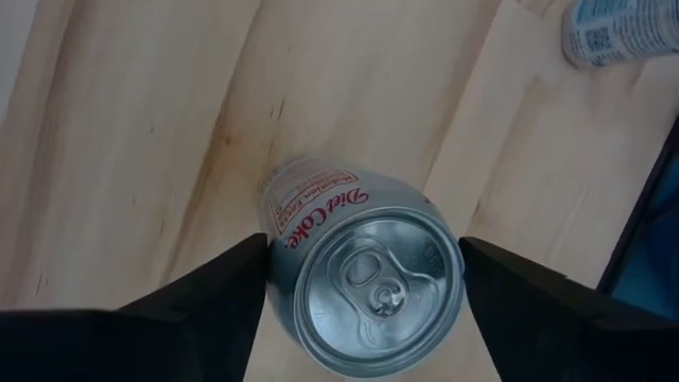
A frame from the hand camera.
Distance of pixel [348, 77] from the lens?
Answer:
20.9 cm or so.
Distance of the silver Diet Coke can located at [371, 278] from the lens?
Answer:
10.3 cm or so.
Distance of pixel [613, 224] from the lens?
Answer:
29.2 cm or so.
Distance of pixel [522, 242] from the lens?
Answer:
27.0 cm or so.
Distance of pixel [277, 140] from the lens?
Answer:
20.6 cm or so.
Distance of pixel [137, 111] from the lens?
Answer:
18.3 cm or so.
